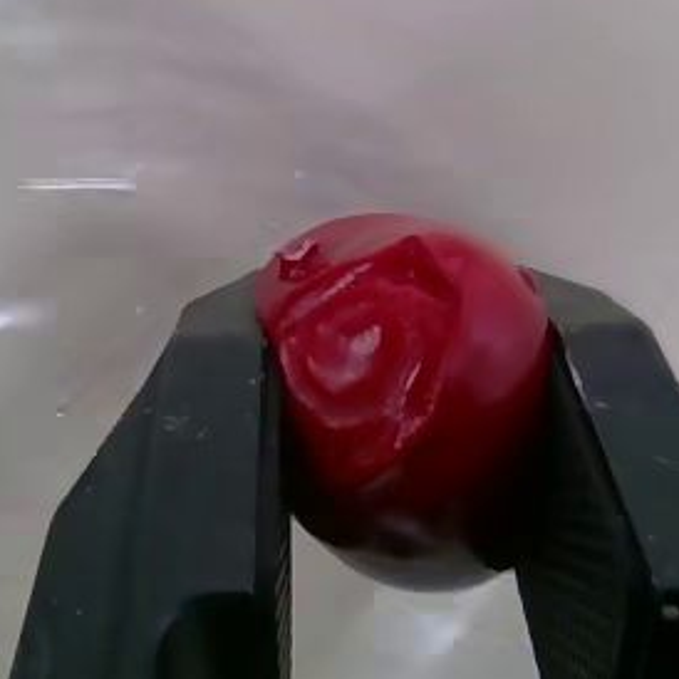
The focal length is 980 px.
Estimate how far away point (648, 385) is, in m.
0.069
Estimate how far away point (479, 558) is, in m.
0.075
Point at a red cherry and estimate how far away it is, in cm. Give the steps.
Pixel: (407, 335)
Endpoints: (384, 214), (449, 585)
Apparent span = sqrt((449 - 384)**2 + (585 - 214)**2) = 377 px
True span ~ 3.0 cm
Distance from the camera = focal length * true span / apparent span = 980 * 3.0 / 377 = 7.8 cm
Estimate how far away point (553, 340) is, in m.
0.075
